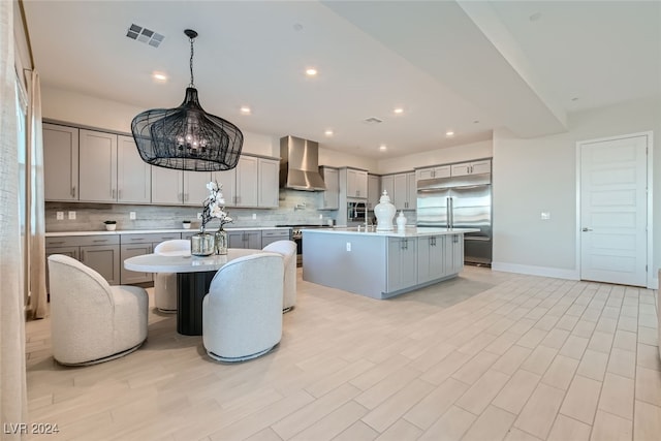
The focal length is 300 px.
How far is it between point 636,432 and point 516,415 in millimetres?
542

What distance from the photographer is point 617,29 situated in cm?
292

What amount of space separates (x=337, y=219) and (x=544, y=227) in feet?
14.8

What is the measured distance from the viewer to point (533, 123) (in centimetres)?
467

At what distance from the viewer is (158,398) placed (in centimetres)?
175

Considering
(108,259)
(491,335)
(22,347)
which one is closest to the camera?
(22,347)

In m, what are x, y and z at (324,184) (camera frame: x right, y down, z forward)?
(-0.14, -0.89, 7.29)

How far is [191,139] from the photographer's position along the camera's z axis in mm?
2439

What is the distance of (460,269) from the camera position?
16.9 ft

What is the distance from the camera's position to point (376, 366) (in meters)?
2.13

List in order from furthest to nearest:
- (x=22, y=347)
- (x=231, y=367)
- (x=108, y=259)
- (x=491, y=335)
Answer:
(x=108, y=259) → (x=491, y=335) → (x=231, y=367) → (x=22, y=347)

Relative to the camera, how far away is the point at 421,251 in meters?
4.29

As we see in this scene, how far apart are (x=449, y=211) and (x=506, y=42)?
14.1 feet

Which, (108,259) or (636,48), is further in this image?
(108,259)

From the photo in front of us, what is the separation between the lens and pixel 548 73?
3768mm

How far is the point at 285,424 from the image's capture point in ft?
5.00

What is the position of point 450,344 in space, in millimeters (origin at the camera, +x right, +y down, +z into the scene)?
(1013, 1044, 2490)

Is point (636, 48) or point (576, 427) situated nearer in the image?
point (576, 427)

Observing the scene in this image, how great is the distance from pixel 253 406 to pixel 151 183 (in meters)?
4.34

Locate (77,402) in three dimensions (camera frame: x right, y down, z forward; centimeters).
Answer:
(-146, 105, 171)

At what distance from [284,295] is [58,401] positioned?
1.93 meters

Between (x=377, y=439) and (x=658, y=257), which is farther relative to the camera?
(x=658, y=257)

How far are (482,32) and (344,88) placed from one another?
200cm
